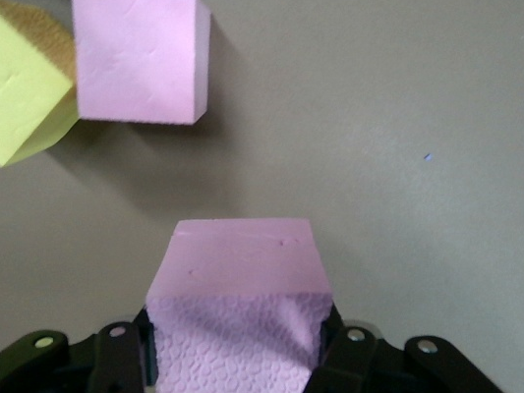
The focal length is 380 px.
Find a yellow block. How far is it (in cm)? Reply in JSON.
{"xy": [13, 54], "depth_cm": 18.5}
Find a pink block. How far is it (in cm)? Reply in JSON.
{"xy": [142, 39], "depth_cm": 18.5}
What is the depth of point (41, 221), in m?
0.271
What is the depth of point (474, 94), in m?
0.258
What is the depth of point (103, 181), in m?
0.265
